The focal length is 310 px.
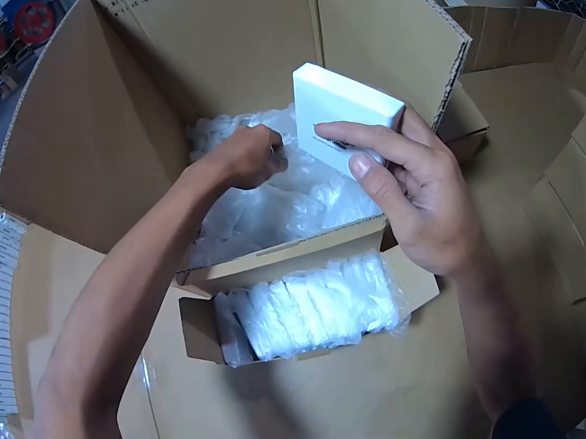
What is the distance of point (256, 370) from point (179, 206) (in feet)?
0.960

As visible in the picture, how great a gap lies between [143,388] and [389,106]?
1.753 ft

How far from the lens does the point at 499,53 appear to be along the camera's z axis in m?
0.531

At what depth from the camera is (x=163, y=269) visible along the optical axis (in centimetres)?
22.8

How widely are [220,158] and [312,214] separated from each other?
7.08 inches

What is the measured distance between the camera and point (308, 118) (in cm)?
23.7

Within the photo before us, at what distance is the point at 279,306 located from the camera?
1.143 feet

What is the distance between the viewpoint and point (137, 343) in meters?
0.209

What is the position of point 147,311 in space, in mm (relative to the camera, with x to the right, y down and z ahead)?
(-114, 75, 214)

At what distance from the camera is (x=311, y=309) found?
13.53 inches

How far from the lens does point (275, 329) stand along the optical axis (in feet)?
1.107

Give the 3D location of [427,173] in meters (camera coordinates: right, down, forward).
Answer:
(0.085, -0.028, 0.177)

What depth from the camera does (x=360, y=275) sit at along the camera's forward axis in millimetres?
345

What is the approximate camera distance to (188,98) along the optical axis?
449 millimetres

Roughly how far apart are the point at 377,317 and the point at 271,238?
0.205 meters

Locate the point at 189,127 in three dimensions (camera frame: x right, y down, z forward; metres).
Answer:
(-0.185, -0.164, 0.507)

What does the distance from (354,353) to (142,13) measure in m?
0.544
